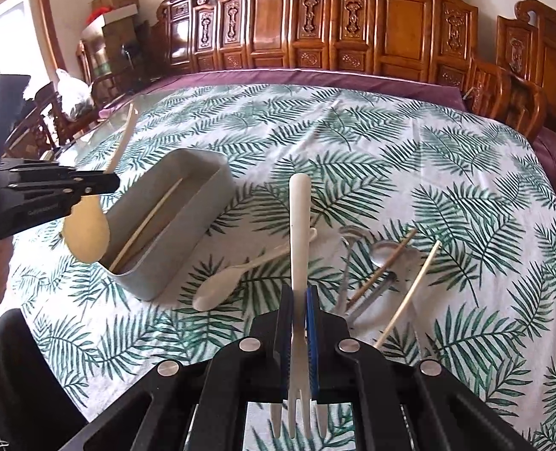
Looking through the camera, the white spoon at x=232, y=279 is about 255 mm away.
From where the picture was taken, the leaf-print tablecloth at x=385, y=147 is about 401 mm away.
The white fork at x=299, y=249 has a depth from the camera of 128 mm.
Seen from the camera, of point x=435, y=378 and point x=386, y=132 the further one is point x=386, y=132.
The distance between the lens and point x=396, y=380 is 65 mm.
